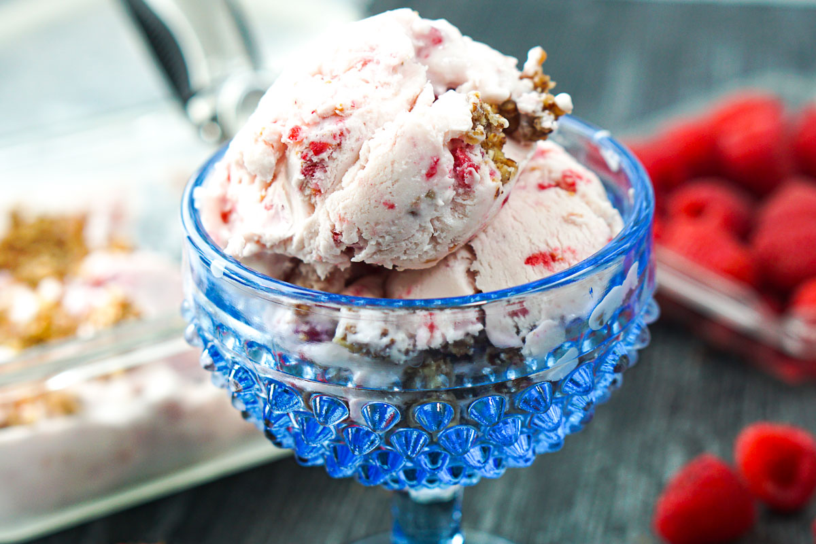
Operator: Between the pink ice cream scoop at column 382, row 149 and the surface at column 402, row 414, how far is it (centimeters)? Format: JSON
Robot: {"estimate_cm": 5.1}
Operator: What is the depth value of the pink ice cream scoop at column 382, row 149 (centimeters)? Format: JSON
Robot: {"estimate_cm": 22.7}
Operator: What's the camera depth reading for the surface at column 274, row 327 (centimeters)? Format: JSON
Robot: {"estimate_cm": 23.1}
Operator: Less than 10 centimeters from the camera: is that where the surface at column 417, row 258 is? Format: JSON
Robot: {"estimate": false}
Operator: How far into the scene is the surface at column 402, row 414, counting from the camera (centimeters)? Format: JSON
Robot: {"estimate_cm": 23.2}
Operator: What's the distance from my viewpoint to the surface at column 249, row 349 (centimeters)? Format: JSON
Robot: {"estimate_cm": 23.8}
